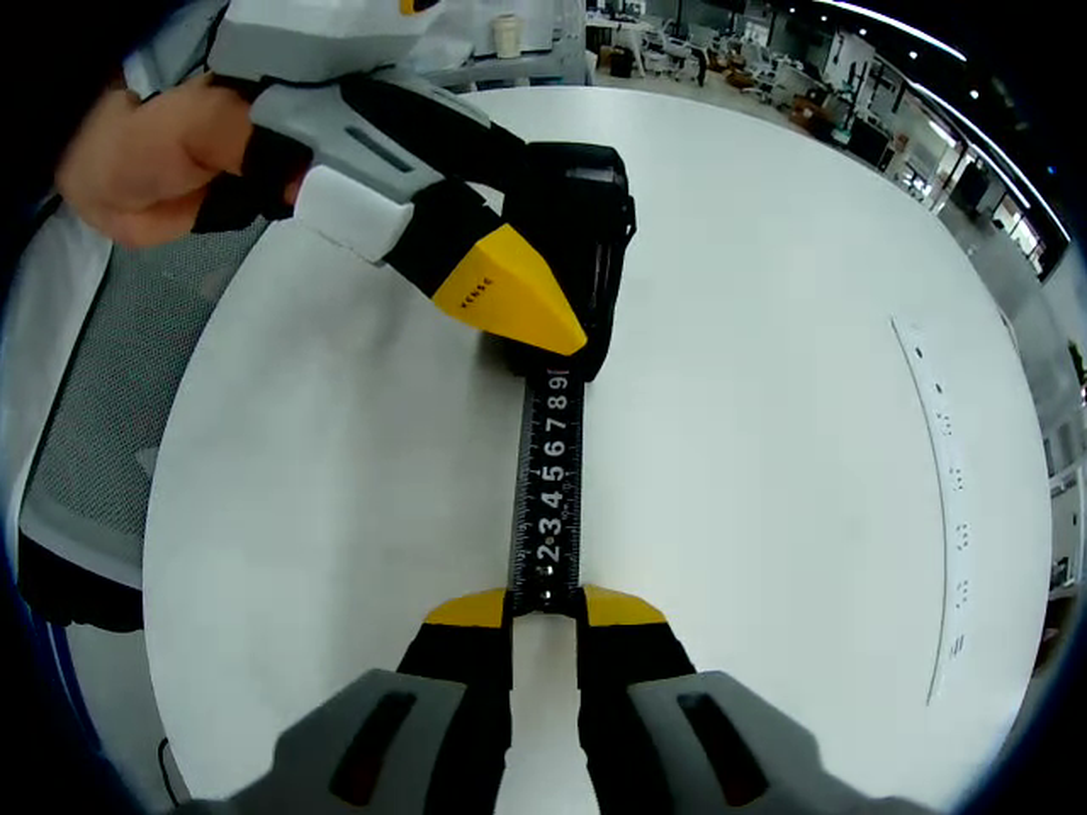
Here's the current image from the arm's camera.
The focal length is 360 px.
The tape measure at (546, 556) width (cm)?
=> I'd estimate 2.2cm.
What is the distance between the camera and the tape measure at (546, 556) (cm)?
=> It's 11.5cm away.
